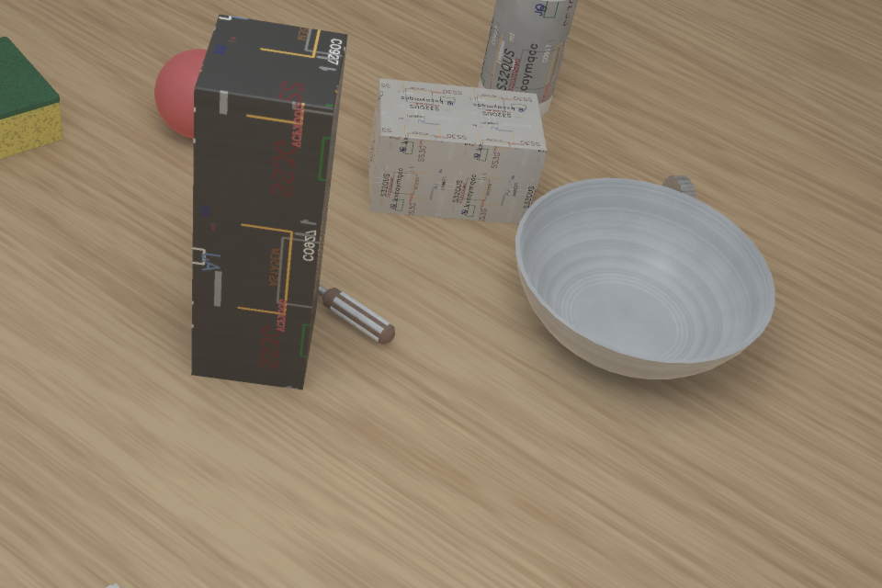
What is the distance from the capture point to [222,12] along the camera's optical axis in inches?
40.73

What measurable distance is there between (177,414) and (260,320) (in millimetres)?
79

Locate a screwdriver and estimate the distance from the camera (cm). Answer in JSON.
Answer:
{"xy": [357, 315], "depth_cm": 78.4}

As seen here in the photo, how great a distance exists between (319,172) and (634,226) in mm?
316

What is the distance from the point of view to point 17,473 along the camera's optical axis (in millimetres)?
676

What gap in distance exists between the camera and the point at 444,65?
1.029m

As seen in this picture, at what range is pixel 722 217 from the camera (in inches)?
33.16

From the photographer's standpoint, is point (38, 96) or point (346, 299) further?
point (38, 96)

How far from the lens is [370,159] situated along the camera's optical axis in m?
0.903

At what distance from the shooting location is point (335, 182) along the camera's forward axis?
0.897 m

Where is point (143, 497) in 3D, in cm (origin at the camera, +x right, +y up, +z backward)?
(-16.8, -11.5, -67.7)

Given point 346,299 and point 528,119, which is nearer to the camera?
point 346,299

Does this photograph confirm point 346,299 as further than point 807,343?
No

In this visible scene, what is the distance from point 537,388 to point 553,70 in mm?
306

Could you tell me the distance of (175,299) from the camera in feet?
2.586

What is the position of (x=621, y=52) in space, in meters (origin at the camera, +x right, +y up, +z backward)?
(0.164, 0.219, -1.087)

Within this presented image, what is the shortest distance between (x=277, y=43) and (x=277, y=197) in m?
0.081

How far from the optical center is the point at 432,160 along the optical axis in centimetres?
84.7
